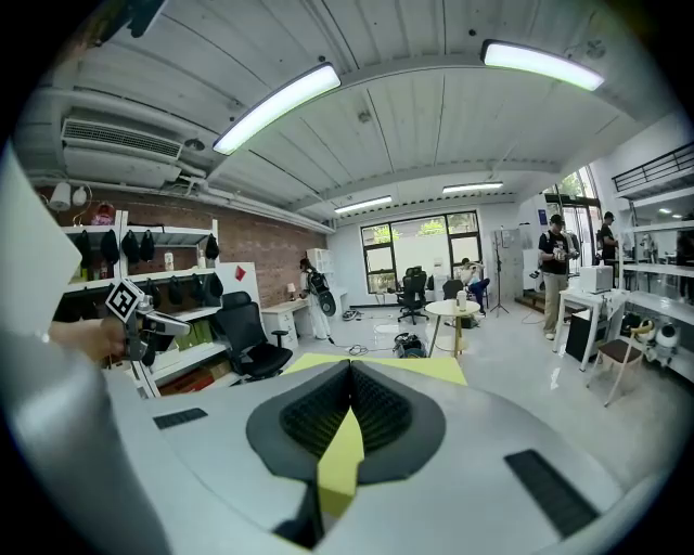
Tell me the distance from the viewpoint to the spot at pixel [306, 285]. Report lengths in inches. 156.2 in
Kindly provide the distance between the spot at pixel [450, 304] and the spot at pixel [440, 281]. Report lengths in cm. 373.4 cm
